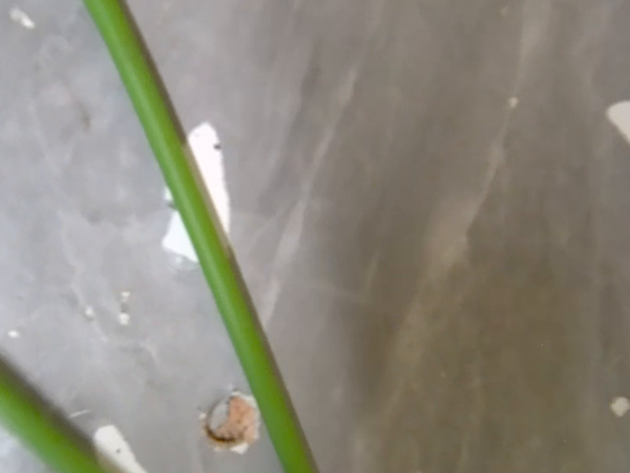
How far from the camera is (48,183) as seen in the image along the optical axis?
0.081 meters

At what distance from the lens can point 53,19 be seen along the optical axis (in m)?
0.083

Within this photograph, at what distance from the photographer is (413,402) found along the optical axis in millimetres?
102

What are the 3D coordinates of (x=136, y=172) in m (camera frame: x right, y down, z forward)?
(-0.030, -0.010, 0.086)

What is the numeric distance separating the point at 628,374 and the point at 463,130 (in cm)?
5.9

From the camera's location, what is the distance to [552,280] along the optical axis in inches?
4.44

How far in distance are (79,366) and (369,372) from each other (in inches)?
2.05

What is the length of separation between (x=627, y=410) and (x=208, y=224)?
3.70 inches

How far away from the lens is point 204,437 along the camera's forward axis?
3.49 inches

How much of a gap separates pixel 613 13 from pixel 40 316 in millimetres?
118

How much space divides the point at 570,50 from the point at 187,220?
0.078 m

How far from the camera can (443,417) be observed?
0.343 feet

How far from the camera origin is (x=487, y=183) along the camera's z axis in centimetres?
10.8

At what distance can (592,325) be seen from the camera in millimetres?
116

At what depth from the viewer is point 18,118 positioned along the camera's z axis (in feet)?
0.263

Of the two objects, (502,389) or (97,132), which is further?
(502,389)

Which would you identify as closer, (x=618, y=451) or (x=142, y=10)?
(x=142, y=10)

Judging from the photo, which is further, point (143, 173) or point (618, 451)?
point (618, 451)

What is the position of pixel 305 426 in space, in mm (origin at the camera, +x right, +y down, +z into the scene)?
(-2, 33, 95)

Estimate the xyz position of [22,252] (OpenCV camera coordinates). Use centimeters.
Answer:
(-4.7, 0.2, 8.0)

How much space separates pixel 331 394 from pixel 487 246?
0.040 metres
